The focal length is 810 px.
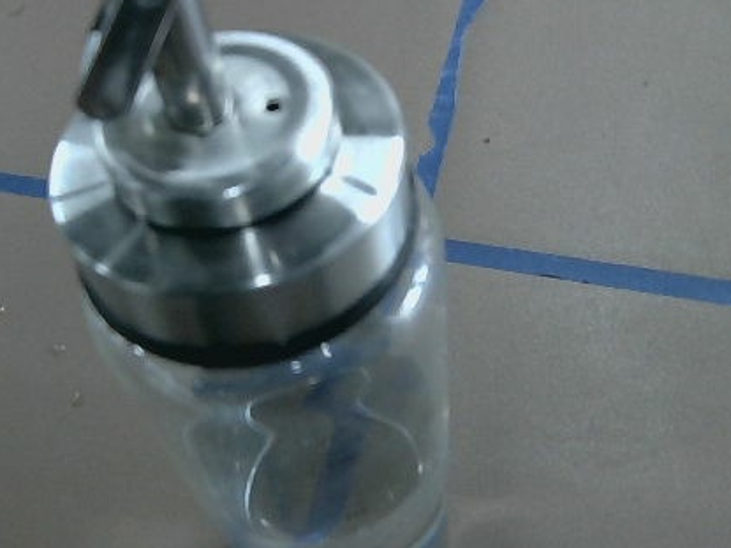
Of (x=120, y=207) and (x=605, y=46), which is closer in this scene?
(x=120, y=207)

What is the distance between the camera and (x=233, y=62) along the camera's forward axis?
11.2 cm

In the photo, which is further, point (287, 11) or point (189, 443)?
point (287, 11)

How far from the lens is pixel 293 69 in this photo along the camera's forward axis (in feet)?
0.36

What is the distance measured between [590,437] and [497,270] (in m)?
0.07

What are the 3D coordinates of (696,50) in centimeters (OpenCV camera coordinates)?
(14.4, -9.8, 35.7)

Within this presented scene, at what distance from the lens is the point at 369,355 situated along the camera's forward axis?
0.12m

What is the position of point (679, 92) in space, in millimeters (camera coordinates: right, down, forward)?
(131, -76, 343)

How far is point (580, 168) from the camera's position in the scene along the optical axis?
0.32 metres

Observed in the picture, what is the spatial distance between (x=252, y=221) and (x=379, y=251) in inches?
0.72

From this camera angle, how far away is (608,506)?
0.25 m

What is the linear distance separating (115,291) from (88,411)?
18.3cm

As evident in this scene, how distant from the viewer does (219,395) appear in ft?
0.40

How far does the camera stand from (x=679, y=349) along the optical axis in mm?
275

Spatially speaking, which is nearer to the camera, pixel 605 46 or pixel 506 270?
pixel 506 270

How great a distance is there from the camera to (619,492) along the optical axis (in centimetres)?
24.9

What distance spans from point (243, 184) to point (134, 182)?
0.01 meters

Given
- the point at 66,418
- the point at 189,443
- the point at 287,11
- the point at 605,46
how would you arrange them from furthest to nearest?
the point at 287,11
the point at 605,46
the point at 66,418
the point at 189,443

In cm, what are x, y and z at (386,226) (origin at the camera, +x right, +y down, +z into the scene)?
(0.3, -0.6, 11.0)

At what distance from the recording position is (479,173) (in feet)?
1.06

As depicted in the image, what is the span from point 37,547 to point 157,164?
191mm

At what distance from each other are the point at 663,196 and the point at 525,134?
0.06 metres

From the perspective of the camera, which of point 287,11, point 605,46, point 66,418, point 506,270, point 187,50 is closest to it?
point 187,50
